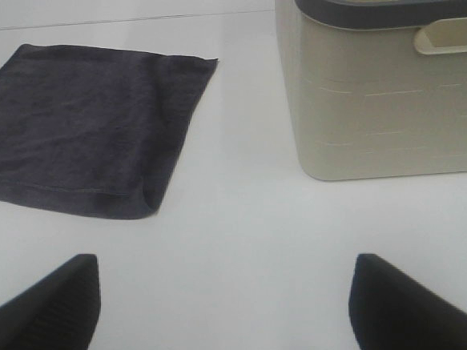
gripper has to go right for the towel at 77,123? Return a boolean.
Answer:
false
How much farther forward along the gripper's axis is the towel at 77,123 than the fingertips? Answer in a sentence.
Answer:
The forward distance from the fingertips along the gripper's pointing direction to the towel at 77,123 is 15.5 in.
